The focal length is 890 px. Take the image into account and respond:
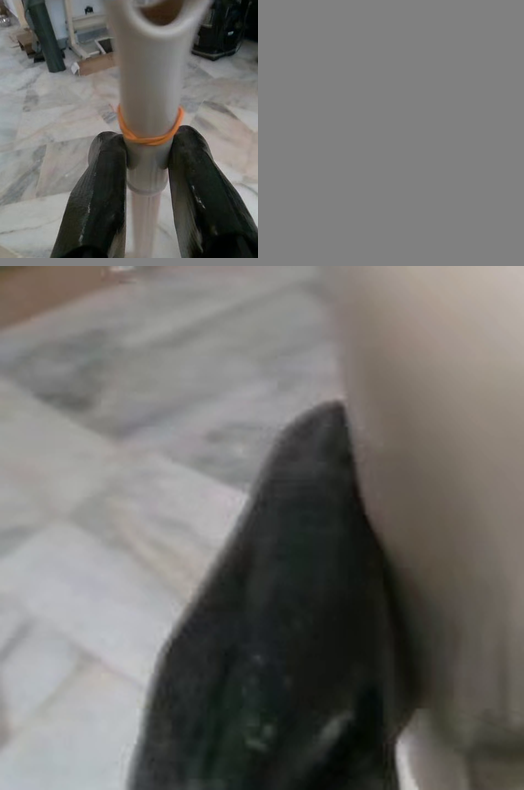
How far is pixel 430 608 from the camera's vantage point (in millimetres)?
67

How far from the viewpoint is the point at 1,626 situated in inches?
44.65

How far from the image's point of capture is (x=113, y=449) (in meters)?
1.355

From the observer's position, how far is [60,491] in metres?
1.302

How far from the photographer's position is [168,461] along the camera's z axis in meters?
1.318

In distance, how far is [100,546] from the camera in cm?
120.9

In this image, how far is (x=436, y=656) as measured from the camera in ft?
0.229

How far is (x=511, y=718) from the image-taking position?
0.072m

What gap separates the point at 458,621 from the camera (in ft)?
0.217
